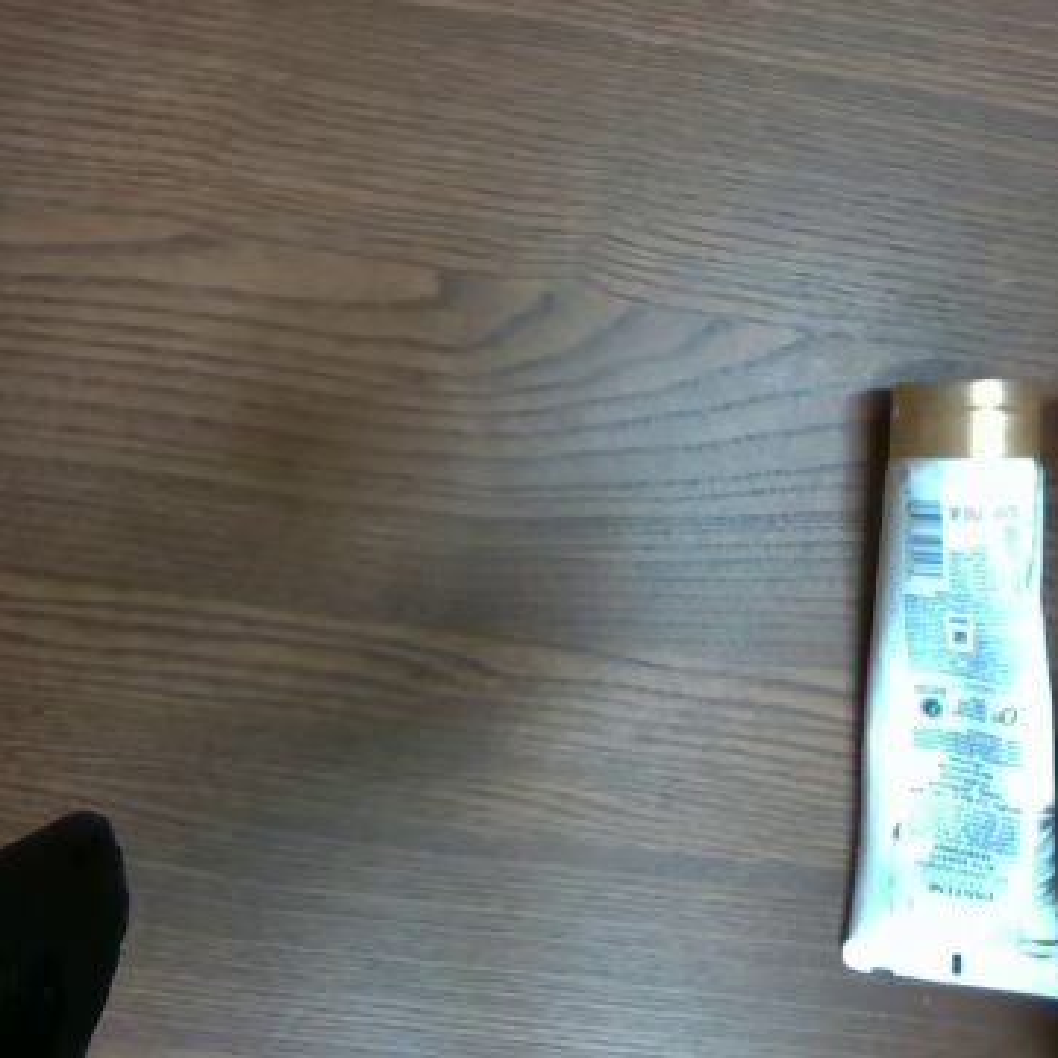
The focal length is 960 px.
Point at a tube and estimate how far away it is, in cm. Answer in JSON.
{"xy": [956, 924], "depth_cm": 32.1}
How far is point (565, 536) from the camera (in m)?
0.335
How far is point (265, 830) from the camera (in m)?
0.333
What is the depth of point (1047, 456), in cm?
34.7
